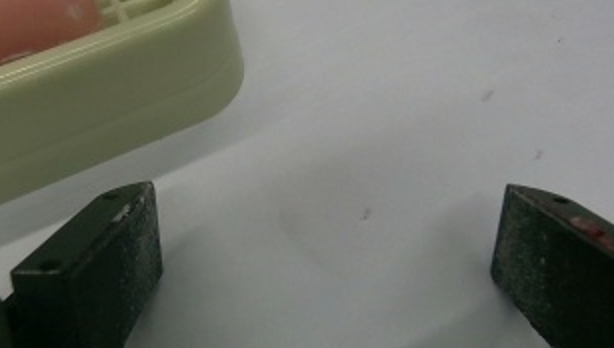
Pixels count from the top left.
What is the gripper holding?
The gripper isn't holding anything.
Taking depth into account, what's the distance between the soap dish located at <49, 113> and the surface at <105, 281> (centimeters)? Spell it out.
five centimetres
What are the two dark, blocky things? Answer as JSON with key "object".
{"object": "gripper fingers"}
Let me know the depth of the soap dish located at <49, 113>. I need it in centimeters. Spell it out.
nine centimetres
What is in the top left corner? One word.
Tray
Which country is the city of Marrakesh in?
Morocco
